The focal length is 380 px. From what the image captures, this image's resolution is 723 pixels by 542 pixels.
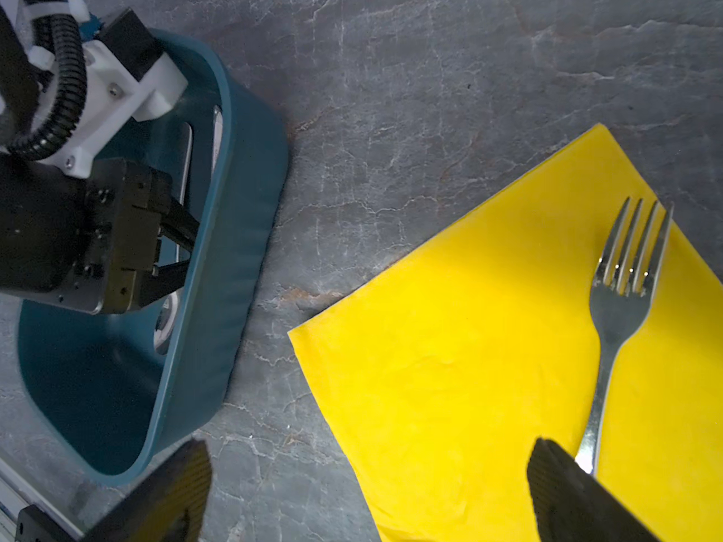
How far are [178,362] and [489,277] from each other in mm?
168

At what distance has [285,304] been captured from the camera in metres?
0.252

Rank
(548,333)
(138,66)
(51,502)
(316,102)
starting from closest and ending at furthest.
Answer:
(548,333)
(138,66)
(316,102)
(51,502)

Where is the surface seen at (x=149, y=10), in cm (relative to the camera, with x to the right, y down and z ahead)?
(-18.2, -21.1, 31.4)

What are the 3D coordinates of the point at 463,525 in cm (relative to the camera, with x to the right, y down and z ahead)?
(5.2, 12.1, 19.9)

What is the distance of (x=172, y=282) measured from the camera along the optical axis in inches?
8.82

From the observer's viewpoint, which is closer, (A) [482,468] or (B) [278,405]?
(A) [482,468]

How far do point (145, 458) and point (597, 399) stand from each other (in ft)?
0.746

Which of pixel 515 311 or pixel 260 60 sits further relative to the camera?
pixel 260 60

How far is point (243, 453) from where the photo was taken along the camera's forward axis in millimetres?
269

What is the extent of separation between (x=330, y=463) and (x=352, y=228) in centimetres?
13.5

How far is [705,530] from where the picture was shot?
0.506 feet

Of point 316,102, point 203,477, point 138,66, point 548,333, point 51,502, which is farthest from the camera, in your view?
point 51,502

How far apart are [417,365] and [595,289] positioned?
9.3 centimetres

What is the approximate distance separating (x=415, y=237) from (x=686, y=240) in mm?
120

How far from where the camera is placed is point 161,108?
0.215 m

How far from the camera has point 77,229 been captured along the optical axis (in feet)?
0.583

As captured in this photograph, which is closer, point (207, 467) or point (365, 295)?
point (207, 467)

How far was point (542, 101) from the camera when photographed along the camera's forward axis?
17.9cm

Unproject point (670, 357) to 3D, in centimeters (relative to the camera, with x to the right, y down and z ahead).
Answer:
(12.9, 3.4, 15.7)

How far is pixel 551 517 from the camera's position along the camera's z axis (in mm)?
84

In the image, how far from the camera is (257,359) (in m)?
0.263

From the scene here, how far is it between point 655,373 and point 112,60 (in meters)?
0.289
